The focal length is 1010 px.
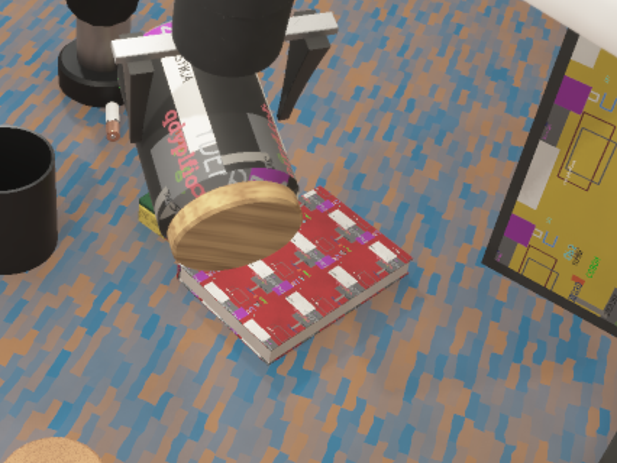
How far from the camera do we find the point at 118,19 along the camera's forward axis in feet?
3.32

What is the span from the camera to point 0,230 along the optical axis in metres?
0.85

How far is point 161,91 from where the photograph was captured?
1.994ft

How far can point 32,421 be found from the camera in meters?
0.79

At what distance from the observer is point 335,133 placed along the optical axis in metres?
1.10

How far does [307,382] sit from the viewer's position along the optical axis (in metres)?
0.86

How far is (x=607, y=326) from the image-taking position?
80.1 cm

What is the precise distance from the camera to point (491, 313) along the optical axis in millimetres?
948
